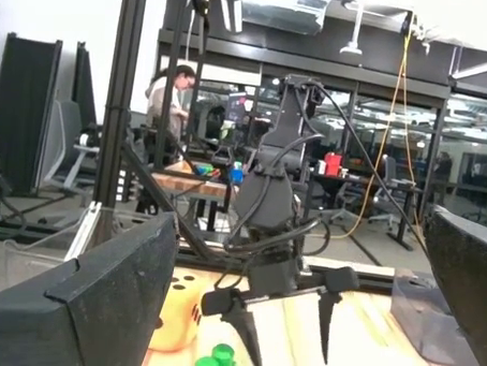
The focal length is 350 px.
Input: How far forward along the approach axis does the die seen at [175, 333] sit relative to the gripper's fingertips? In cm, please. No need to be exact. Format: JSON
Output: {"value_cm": 23}
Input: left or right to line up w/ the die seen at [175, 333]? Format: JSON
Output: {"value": "left"}
